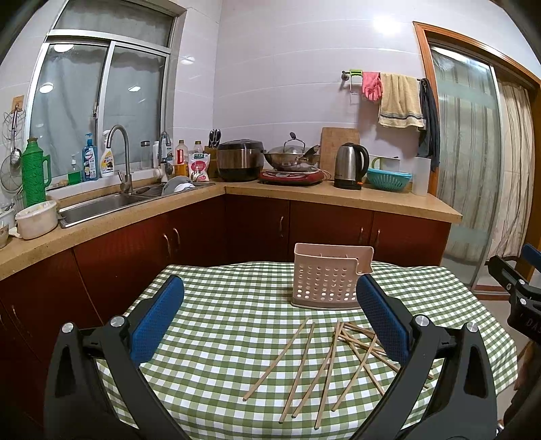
From where the picture was taken, the point at (x=291, y=131) is about one hundred thirty-eight centimetres away.
From where the picture was taken, the point at (x=390, y=214) is about seventy-four centimetres away.
From where the picture was taken, the point at (x=336, y=198) is about eighty-two centimetres away.
From where the picture was taken, the point at (x=210, y=384) is about twenty-six centimetres away.
From where the picture was taken, the point at (x=196, y=88) is about one hundred thirty-eight centimetres away.
From where the picture was taken, the point at (x=295, y=350) is about thirty-four centimetres away.
In this image, the depth of the point at (x=268, y=311) is roughly forty-six centimetres.
